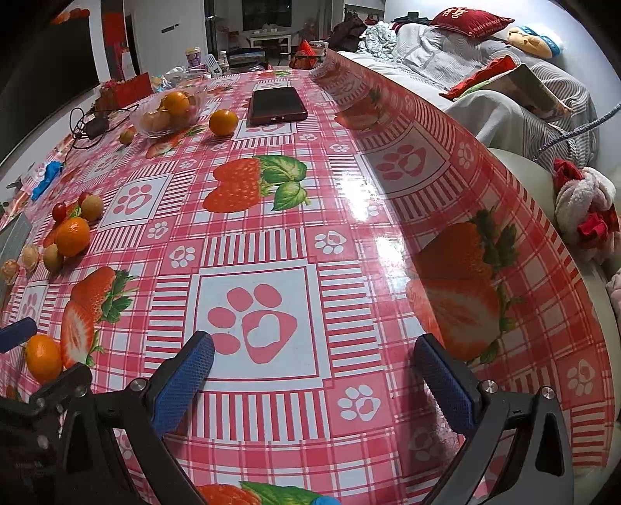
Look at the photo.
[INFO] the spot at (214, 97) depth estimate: 352 millimeters
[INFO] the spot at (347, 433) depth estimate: 85 millimeters
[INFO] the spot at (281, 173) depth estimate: 188 millimeters
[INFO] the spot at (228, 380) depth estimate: 100 millimeters
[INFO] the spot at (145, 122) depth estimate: 223 millimeters
